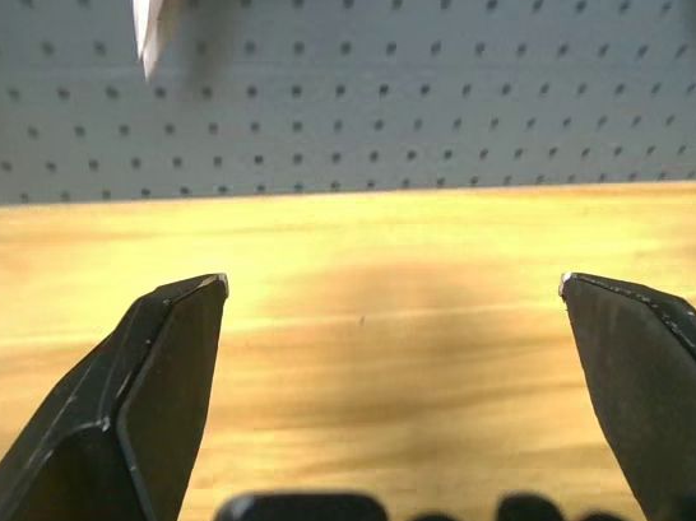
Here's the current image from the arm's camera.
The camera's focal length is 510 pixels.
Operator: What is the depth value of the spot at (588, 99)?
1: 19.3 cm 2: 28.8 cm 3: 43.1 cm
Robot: 2
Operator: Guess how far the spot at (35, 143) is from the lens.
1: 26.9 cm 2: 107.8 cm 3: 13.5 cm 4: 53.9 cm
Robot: 1
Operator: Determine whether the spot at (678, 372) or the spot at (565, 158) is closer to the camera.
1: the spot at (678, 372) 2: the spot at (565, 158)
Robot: 1
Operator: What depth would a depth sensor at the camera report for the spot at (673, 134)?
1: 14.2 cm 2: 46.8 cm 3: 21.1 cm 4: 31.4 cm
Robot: 4
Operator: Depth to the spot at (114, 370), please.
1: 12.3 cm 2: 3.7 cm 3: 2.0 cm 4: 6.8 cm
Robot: 4
